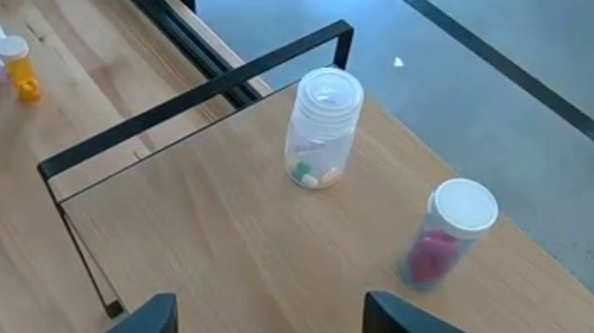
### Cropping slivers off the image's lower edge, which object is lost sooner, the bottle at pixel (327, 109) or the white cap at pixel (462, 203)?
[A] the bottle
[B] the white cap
B

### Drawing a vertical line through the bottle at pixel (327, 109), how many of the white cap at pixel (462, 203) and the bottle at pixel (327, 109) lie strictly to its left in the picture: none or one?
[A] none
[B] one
A

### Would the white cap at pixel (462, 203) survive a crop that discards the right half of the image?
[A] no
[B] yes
A

